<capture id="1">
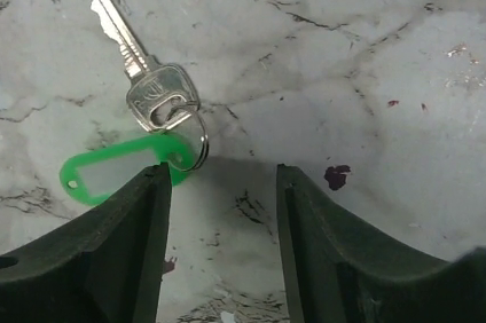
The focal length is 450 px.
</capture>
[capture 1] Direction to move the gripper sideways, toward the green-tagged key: left.
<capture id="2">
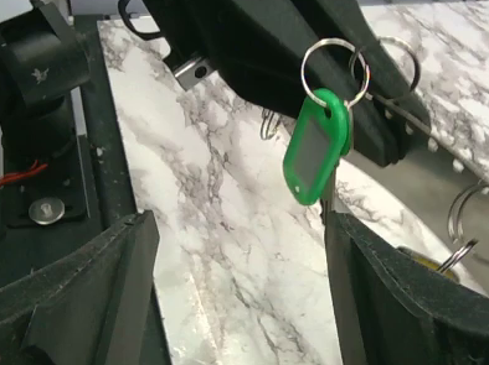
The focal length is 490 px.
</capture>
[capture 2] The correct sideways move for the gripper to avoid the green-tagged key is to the left.
